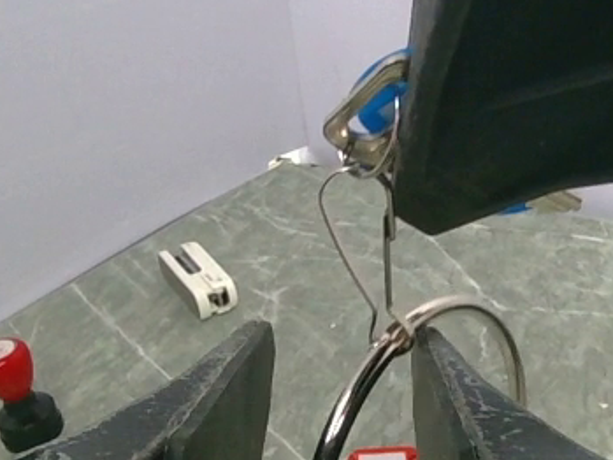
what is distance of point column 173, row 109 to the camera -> Estimated at 77.7 cm.
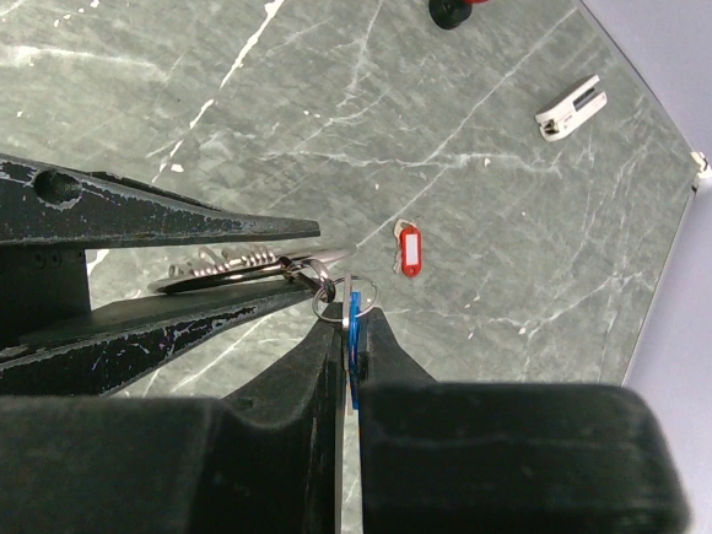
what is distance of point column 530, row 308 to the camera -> Estimated at 55.1 cm.
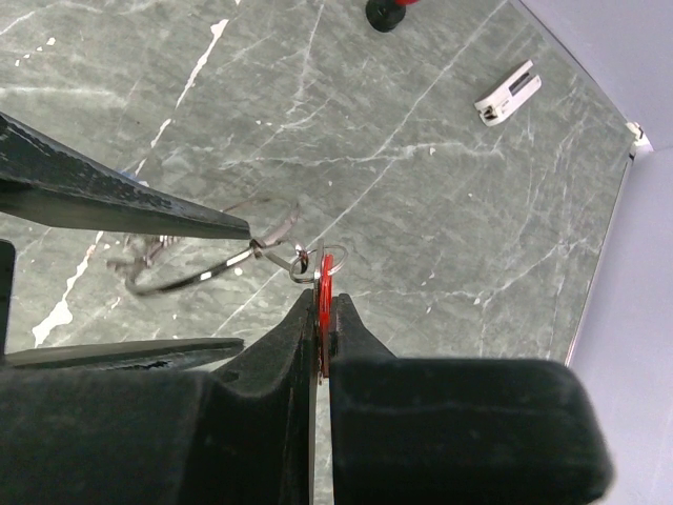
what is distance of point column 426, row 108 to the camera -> Estimated at 49.0 cm.
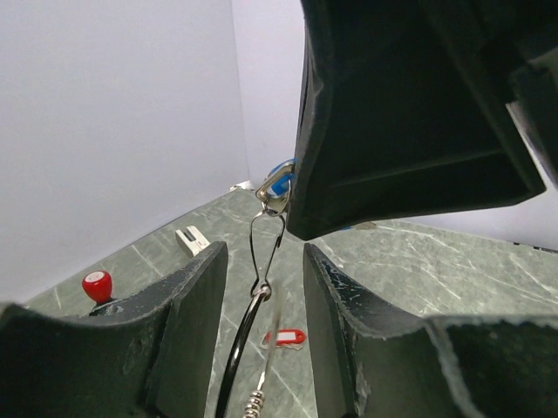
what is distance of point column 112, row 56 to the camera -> Estimated at 58.7 cm.
